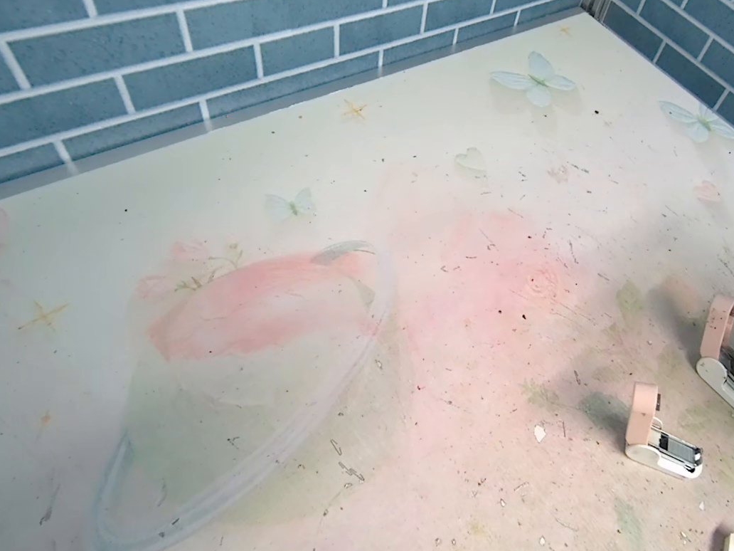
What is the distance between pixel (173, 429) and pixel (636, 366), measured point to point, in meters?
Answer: Roughly 0.364 m in a straight line.
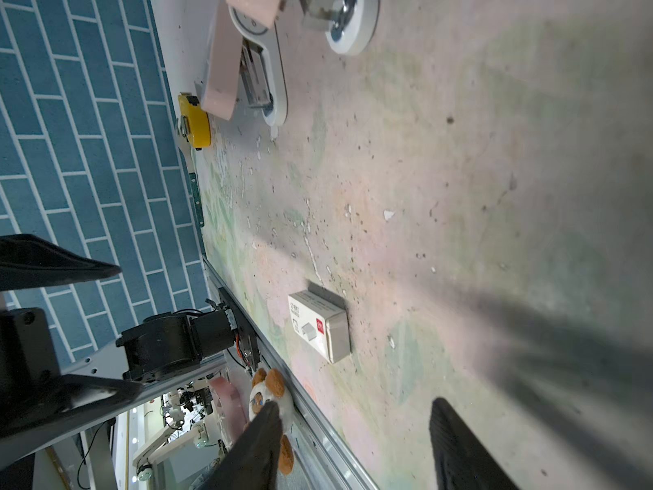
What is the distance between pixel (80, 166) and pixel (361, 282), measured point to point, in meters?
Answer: Roughly 0.695 m in a straight line.
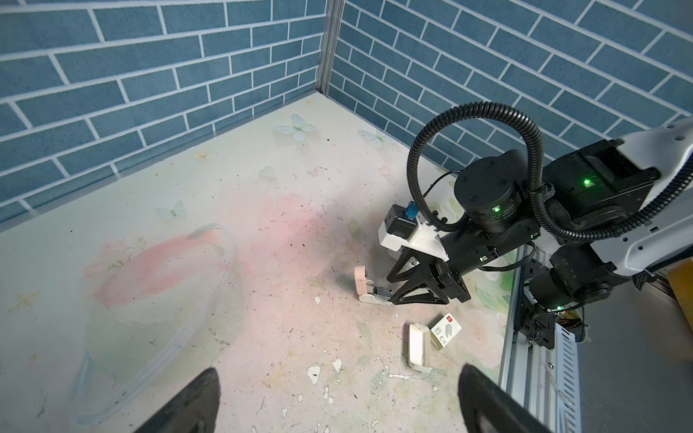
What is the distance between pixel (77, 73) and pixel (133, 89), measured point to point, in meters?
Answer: Roughly 0.071 m in a straight line.
